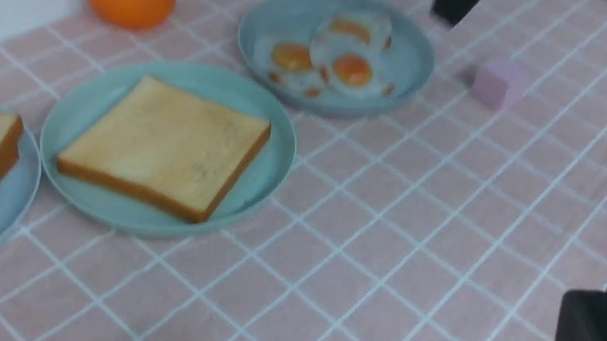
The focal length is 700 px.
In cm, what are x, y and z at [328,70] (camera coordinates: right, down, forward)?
(2.5, -9.8, 68.1)

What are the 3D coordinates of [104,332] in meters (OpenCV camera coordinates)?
(-0.127, 0.104, 0.454)

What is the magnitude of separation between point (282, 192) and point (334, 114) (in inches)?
4.59

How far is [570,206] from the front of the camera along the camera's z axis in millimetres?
615

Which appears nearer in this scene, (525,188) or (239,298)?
(239,298)

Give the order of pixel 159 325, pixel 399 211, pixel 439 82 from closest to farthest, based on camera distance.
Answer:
pixel 159 325 → pixel 399 211 → pixel 439 82

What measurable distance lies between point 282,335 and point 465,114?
342mm

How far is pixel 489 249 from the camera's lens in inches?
22.64

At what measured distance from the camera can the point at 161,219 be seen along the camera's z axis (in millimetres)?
527

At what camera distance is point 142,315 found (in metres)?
0.468

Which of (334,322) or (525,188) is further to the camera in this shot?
(525,188)

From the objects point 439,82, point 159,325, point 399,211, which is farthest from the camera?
point 439,82

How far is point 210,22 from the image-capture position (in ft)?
2.438

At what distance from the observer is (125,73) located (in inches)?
24.43

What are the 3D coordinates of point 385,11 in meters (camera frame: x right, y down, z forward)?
(0.088, -0.170, 0.746)

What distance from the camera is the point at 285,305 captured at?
1.624ft

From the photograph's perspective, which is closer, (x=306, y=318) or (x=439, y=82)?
(x=306, y=318)

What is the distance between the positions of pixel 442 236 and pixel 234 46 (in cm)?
29.3

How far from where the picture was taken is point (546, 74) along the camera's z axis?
76.8 centimetres

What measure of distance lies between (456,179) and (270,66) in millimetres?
207

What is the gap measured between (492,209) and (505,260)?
0.061 meters

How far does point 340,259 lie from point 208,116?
16.3 cm

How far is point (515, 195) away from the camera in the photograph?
2.053ft
